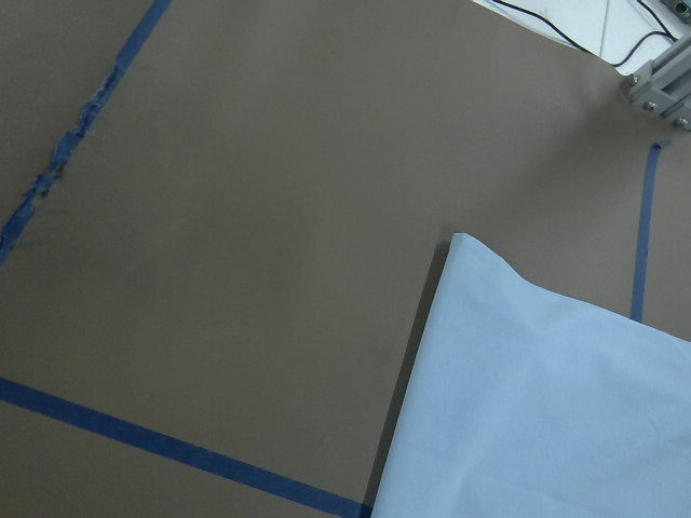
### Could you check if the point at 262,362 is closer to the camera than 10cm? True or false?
false

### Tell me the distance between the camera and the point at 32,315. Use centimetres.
26.5cm

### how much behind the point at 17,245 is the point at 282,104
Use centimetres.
7.1cm

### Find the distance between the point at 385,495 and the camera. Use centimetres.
28.0cm

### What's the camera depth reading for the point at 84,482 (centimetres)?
24.7cm

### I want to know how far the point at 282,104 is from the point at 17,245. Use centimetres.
18.3cm

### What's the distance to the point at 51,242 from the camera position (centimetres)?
27.9cm

